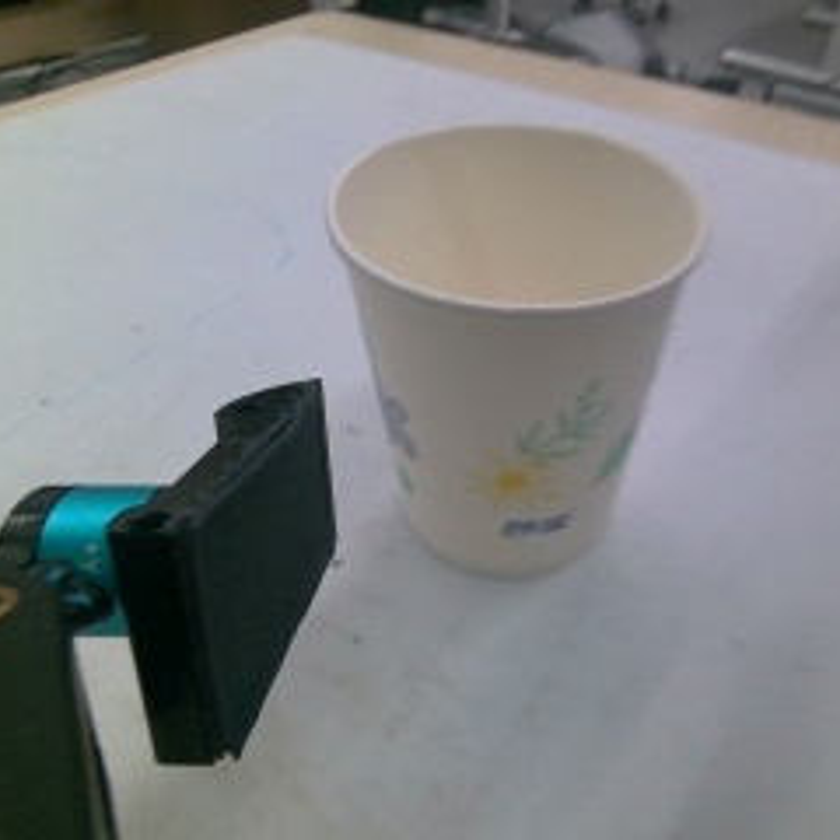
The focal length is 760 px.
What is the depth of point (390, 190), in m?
0.156
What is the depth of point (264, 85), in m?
0.409
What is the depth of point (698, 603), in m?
0.173
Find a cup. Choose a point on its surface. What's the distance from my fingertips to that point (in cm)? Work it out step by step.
Where the fingertips would meet: at (600, 469), depth ~ 11.4 cm
Cup: at (516, 232), depth ~ 17.2 cm
Forward = object depth - fingertip depth = 17.2 - 11.4 = 5.8 cm
Right of the fingertips ~ -1.4 cm
Down from the fingertips ~ -5.0 cm
Distance = sqrt(forward**2 + right**2 + down**2) = sqrt(5.8**2 + (-1.4)**2 + (-5.0)**2) = 7.8 cm
